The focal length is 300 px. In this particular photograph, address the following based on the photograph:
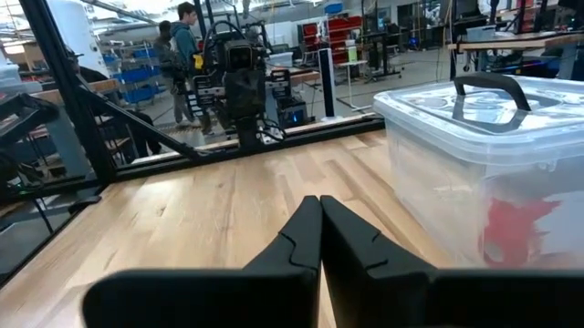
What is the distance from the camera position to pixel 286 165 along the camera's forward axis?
0.640 metres

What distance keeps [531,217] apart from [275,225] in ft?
0.966

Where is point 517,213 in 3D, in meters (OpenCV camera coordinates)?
(0.192, 0.043, 0.249)

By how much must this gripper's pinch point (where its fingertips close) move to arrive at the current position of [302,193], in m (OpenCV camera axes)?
(0.008, 0.034, 0.403)

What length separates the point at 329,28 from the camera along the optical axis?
14.561 feet

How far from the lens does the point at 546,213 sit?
24.5cm

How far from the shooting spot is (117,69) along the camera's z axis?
160.02 inches

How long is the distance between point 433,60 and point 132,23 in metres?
4.616

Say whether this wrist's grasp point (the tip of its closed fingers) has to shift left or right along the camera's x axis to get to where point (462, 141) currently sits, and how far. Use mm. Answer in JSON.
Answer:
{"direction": "right", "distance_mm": 125}

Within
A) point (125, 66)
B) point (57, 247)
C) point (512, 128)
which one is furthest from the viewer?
point (125, 66)

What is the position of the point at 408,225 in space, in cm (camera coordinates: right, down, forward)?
(15.3, 8.2, 38.7)

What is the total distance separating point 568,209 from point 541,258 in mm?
56

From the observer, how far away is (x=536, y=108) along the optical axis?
10.63 inches

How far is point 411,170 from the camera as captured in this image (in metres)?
0.387

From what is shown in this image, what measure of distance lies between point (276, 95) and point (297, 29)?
4075 mm

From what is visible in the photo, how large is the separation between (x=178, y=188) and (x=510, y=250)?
0.557 meters

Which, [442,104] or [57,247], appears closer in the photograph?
[442,104]

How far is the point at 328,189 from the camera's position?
0.512 m

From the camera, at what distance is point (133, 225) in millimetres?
493

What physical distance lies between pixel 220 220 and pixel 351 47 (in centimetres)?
469.7

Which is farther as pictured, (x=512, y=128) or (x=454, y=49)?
(x=454, y=49)

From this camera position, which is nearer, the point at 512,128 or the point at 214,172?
the point at 512,128

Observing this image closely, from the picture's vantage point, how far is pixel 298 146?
75.4 cm

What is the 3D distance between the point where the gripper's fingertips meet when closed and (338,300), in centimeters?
3.6

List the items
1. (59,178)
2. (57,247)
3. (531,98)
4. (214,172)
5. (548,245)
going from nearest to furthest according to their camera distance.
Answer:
(548,245) < (531,98) < (57,247) < (214,172) < (59,178)

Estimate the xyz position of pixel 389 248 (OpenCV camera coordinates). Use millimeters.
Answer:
(22, 19, 67)

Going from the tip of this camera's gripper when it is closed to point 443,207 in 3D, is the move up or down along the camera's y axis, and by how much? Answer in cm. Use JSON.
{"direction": "down", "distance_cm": 3.0}
